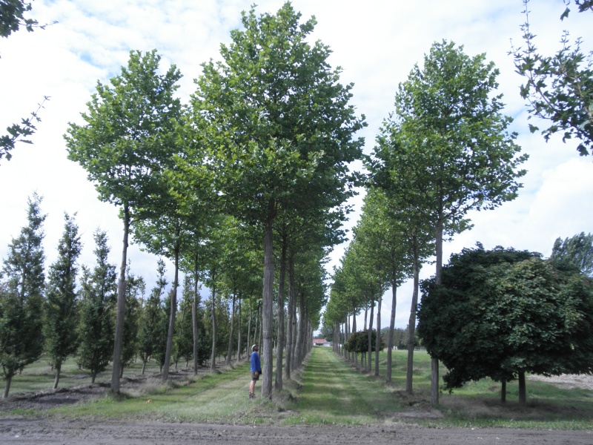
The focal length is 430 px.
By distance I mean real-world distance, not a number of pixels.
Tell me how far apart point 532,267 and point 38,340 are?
1959cm

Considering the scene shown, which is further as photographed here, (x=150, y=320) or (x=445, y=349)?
(x=150, y=320)

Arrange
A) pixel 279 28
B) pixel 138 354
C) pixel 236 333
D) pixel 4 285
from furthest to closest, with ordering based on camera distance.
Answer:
1. pixel 236 333
2. pixel 138 354
3. pixel 4 285
4. pixel 279 28

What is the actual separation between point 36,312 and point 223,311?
32.2 meters

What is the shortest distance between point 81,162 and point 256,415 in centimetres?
1155

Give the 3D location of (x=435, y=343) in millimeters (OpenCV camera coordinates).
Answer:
(5040, 4395, 15742)

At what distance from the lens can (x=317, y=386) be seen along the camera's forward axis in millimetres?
24688

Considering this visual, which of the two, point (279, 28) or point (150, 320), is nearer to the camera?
point (279, 28)

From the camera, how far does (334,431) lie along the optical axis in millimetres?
10469

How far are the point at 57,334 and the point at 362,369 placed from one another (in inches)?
1017

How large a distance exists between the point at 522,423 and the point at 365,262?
16.1m

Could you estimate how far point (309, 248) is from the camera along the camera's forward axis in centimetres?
2159

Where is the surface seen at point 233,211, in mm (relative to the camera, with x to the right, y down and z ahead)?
(-2201, -373, 15078)

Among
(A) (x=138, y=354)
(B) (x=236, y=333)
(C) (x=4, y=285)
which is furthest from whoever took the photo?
(B) (x=236, y=333)

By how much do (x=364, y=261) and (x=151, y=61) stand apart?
56.9 ft

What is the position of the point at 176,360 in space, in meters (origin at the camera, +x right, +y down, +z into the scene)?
(-9.89, 11.29, 35.66)

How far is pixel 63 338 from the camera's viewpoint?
67.8 ft

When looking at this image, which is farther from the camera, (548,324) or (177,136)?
(177,136)

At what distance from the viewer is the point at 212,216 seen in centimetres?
1883

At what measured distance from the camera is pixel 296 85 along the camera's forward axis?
47.8 ft

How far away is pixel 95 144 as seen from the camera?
16.7 m

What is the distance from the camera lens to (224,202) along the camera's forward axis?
14.4m

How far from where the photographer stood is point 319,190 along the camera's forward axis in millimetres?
14359
